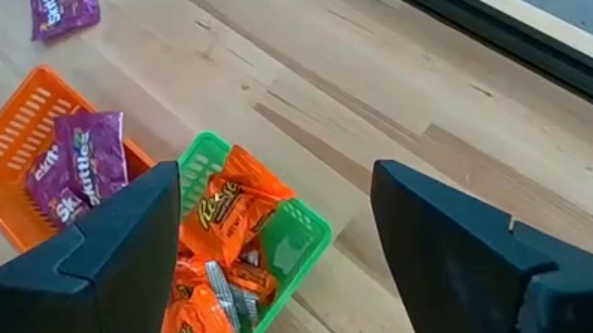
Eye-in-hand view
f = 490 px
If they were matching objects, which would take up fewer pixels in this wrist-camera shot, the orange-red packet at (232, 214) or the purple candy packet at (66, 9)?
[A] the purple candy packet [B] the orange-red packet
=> A
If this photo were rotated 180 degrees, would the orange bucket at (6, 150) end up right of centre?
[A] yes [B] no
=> A
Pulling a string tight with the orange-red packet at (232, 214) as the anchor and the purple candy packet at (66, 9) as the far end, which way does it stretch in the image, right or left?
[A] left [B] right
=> A
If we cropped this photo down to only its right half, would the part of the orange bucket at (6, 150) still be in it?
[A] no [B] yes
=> A
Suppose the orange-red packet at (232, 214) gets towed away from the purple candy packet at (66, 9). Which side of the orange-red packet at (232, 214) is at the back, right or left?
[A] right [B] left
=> B
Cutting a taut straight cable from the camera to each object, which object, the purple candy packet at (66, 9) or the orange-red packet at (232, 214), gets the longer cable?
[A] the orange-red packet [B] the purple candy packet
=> B
